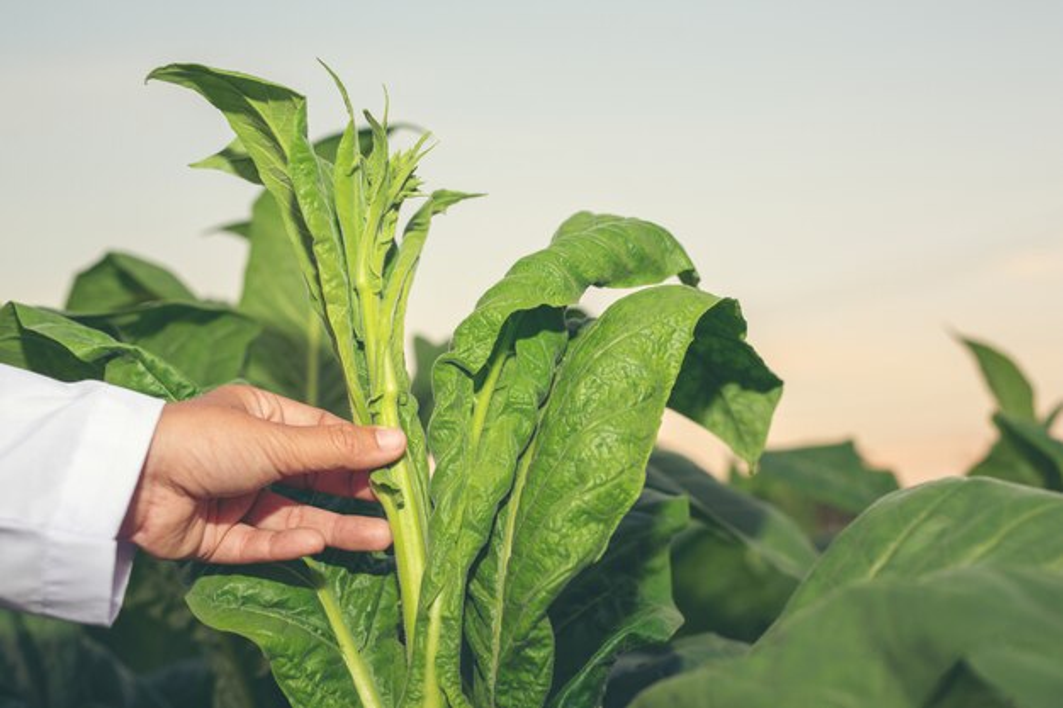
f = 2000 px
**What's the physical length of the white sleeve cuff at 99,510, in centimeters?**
Probably 14.0 centimetres.

